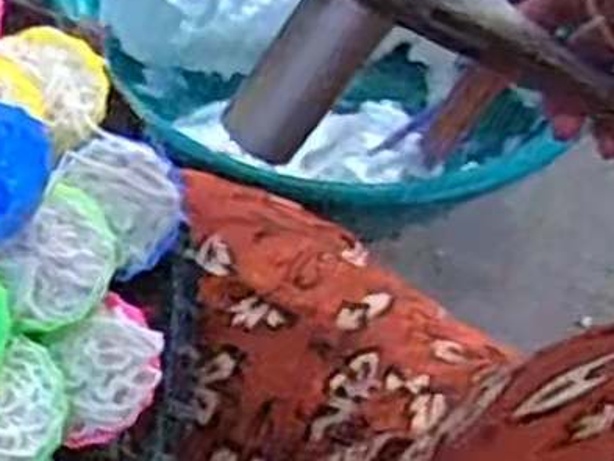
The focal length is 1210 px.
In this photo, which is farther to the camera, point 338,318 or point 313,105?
point 338,318

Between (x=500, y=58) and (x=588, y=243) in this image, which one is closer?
(x=500, y=58)

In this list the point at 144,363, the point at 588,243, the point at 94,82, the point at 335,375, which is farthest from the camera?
the point at 588,243

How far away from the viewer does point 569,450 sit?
0.36 metres

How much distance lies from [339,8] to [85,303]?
144 mm

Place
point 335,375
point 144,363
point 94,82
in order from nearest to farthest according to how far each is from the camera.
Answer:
point 144,363
point 94,82
point 335,375

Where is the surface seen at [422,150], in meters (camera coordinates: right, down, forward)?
(0.074, -0.052, 0.809)

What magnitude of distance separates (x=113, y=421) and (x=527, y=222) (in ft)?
1.78

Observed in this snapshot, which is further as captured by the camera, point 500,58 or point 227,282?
point 227,282

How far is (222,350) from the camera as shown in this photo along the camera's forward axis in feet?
2.15

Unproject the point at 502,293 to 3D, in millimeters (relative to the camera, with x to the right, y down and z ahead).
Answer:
(146, 48, 949)

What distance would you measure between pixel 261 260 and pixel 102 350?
0.24 meters

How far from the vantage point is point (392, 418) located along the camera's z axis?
0.62 meters

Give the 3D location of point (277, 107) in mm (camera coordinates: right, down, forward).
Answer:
(-12, -49, 482)

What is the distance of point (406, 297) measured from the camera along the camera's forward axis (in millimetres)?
697

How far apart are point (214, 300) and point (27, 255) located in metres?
0.23

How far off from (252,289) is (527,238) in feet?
1.11

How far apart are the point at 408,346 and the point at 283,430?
0.268 feet

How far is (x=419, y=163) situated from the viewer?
2.671ft

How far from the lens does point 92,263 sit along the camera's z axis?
45.0 cm

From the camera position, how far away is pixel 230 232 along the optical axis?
0.69 meters

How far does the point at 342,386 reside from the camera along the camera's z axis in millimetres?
645

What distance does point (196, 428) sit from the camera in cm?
65.4
